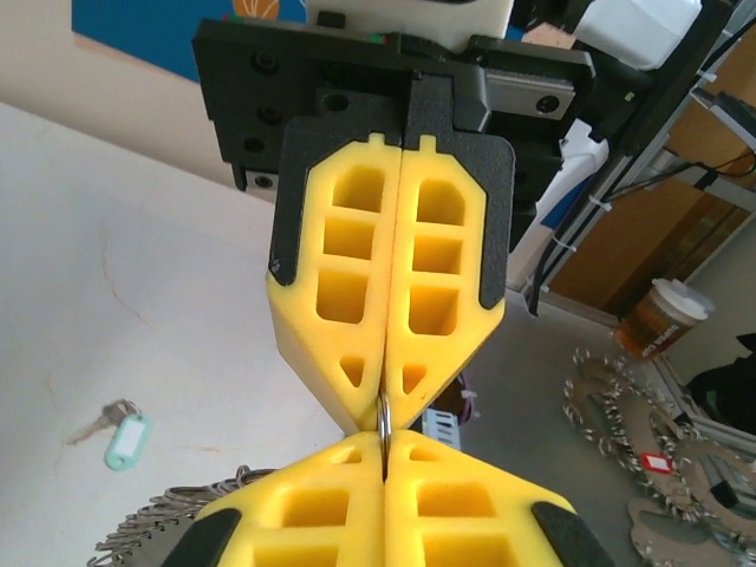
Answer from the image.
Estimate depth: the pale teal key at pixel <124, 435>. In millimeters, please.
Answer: about 378 millimeters
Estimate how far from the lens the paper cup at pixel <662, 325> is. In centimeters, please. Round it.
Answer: about 76 centimeters
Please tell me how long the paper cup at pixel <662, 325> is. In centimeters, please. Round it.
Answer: about 14 centimeters
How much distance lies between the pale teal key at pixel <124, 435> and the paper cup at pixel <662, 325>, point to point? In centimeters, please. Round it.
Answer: about 78 centimeters
